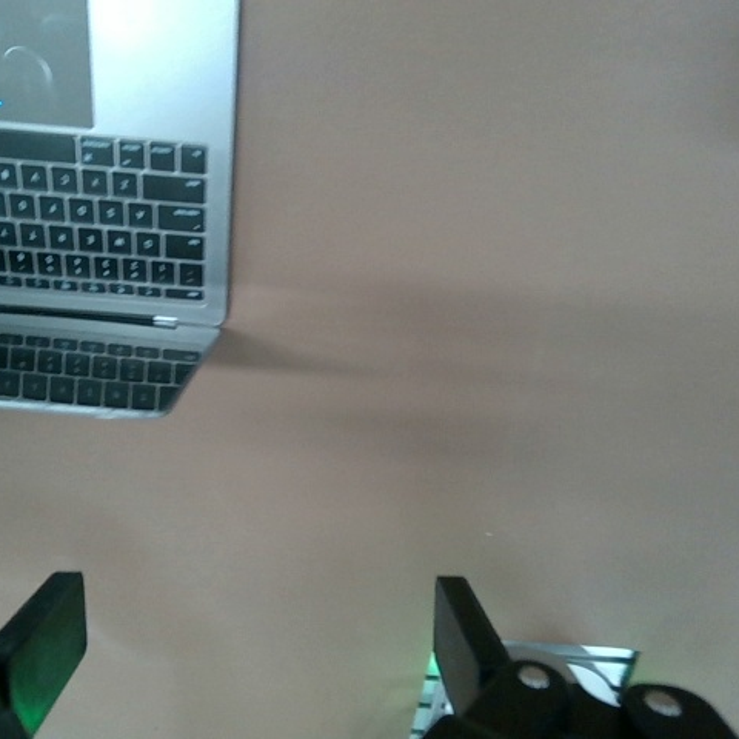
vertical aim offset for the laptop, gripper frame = up by 16.7 cm
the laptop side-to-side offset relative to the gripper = left by 16.6 cm
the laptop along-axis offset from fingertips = 23.2 cm
